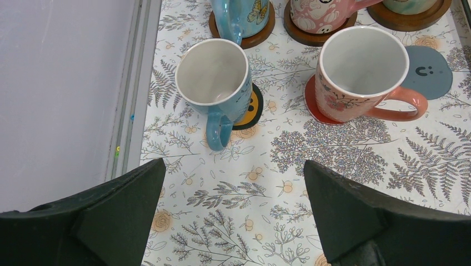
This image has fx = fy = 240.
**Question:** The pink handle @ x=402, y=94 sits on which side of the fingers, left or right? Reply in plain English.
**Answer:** Horizontally, the pink handle @ x=402, y=94 is offset from the gripper to the right.

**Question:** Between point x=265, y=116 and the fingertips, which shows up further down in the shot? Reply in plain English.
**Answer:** In the shot, the fingertips appear further down.

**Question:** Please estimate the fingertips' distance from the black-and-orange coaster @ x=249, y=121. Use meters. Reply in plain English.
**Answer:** The straight-line distance between the gripper tips and the black-and-orange coaster @ x=249, y=121 is 0.199 meters.

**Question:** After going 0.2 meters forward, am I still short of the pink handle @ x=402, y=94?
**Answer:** No.

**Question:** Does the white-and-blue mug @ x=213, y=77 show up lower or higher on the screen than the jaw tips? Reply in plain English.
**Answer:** The white-and-blue mug @ x=213, y=77 is higher in the picture.

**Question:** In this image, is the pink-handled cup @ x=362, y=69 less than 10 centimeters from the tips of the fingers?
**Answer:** No.

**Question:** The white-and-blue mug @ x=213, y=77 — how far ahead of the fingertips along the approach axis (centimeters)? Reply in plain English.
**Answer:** Projected onto the approach axis, the distance from the fingertips to the white-and-blue mug @ x=213, y=77 comes to 18.7 centimeters.

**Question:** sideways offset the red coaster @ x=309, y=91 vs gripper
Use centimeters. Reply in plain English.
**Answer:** The left/right gap between the gripper fingers and the red coaster @ x=309, y=91 measures 10.6 centimeters right.

